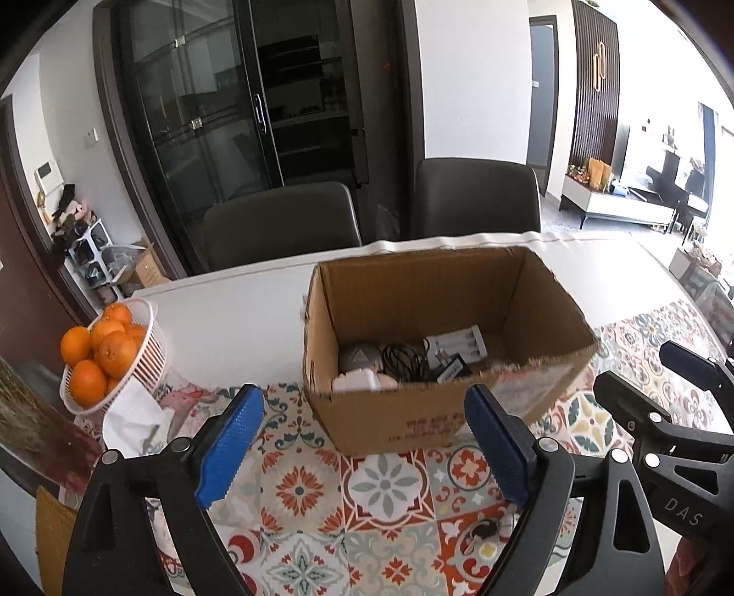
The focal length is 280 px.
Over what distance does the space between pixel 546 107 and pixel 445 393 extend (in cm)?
420.5

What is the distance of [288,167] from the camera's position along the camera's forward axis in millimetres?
2881

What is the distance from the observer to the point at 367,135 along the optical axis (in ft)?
4.28

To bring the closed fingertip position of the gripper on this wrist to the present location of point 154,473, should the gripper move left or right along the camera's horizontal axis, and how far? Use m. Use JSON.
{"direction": "left", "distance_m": 0.060}

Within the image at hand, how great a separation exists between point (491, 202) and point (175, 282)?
85.4 centimetres

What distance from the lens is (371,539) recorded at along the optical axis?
21.5 centimetres

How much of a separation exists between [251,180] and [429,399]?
4.848 feet

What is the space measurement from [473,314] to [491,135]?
4.219 ft

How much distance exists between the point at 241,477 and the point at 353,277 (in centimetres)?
26.8

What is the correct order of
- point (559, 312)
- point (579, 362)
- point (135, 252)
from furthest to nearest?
1. point (135, 252)
2. point (559, 312)
3. point (579, 362)

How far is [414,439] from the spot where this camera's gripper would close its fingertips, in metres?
0.15

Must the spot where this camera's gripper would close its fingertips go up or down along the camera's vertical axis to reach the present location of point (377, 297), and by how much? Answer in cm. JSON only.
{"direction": "up", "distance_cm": 5.1}

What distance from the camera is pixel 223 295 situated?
1.677ft

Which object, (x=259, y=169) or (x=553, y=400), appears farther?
(x=259, y=169)

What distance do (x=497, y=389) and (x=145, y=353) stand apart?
1.509 feet

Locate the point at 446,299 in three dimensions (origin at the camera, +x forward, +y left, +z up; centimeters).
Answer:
(31.8, -9.5, 1.4)

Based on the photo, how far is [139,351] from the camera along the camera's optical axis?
0.32 meters

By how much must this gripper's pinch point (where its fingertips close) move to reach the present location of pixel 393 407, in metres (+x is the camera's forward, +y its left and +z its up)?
(0.060, -0.021, -0.032)

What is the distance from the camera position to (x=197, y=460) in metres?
0.06

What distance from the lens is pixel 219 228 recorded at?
0.58 meters

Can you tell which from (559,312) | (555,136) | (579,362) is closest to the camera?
(579,362)

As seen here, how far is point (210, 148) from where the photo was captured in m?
1.11

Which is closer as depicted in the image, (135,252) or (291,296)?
(291,296)

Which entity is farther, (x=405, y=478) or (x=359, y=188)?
(x=359, y=188)

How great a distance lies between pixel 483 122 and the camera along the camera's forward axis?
106.7cm

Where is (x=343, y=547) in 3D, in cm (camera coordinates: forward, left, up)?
(21.1, 2.1, -23.8)

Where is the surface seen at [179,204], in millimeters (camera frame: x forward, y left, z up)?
(1285, 1065, 620)
